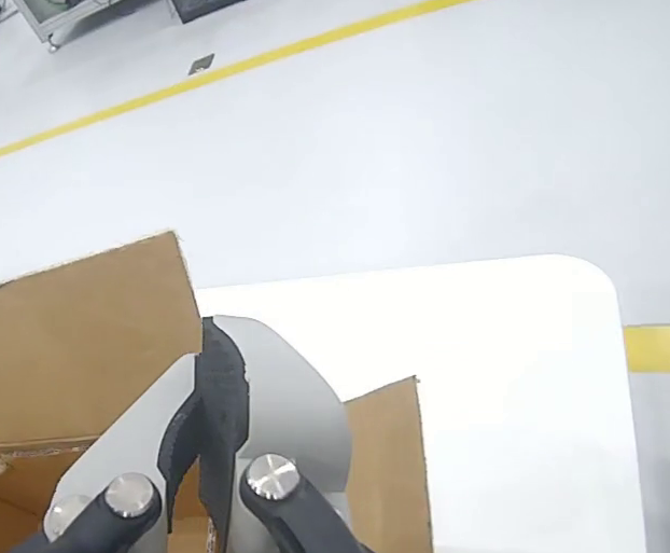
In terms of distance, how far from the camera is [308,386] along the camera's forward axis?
0.103 metres

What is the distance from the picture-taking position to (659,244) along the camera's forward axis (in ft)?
3.933

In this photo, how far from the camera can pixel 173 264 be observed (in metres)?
0.265

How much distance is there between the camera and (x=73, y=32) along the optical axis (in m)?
3.270

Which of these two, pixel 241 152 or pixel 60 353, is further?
pixel 241 152

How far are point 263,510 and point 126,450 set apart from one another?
29 mm

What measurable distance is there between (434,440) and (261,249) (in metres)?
1.151

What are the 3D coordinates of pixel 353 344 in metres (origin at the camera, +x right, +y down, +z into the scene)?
(0.015, 0.065, 0.506)

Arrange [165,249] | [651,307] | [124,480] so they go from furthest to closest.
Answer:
[651,307], [165,249], [124,480]

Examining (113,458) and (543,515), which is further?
(543,515)

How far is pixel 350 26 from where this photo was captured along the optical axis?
2.141 meters

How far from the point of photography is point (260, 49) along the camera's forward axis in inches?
89.55

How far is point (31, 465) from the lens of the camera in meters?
0.330

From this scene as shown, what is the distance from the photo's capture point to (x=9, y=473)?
0.342m

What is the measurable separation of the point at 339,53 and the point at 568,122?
2.926 feet

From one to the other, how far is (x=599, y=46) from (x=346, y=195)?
0.792 meters

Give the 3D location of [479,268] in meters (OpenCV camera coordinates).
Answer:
(0.127, -0.005, 0.516)

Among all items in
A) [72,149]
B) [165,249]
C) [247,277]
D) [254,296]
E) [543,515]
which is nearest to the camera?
[165,249]

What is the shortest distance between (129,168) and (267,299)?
1698 millimetres

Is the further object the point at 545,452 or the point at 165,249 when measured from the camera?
the point at 545,452

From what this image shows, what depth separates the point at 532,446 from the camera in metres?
0.403

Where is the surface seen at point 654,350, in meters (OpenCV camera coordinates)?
(0.574, 0.138, 1.053)

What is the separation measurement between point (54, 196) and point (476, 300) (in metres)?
2.105
